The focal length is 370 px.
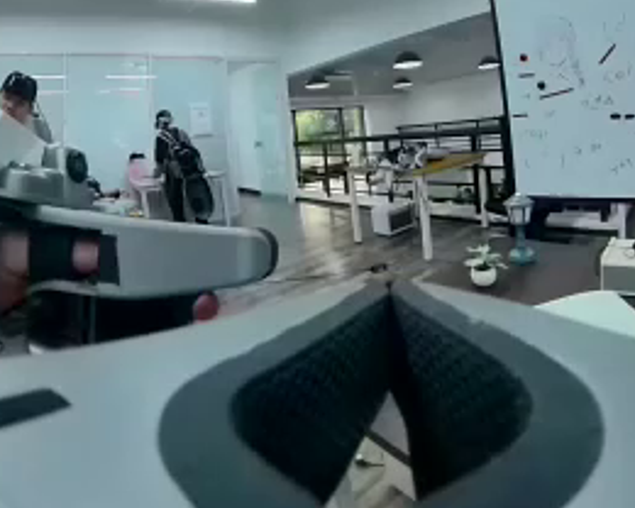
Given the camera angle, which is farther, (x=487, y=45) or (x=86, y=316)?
(x=487, y=45)

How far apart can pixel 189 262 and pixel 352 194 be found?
3.48 meters

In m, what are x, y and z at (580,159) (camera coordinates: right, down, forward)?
(0.856, -0.251, 0.999)

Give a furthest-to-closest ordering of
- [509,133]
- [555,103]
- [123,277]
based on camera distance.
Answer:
[509,133], [555,103], [123,277]

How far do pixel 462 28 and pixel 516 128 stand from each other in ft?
9.55

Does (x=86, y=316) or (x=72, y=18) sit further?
(x=72, y=18)

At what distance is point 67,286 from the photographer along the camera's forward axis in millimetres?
152

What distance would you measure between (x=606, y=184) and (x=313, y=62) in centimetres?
488.1

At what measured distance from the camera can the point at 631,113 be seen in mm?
806

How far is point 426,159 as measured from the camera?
2915 millimetres

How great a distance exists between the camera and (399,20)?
3.54 meters

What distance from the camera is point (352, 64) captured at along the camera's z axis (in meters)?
4.92

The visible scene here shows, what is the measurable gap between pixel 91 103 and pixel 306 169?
126.83 inches

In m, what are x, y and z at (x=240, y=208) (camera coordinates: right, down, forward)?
(-1.214, -0.670, 5.937)

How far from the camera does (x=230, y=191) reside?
17.985 ft

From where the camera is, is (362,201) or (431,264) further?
(362,201)

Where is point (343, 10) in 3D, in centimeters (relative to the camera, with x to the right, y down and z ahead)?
(24.3, -315.3, 413.7)

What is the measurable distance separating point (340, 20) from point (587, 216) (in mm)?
3865

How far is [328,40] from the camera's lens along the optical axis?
4544mm

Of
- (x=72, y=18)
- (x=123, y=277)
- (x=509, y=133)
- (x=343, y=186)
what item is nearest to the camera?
(x=123, y=277)

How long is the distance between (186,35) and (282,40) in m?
1.57

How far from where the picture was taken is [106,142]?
14.393 feet

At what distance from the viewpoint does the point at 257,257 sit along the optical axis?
0.16 meters
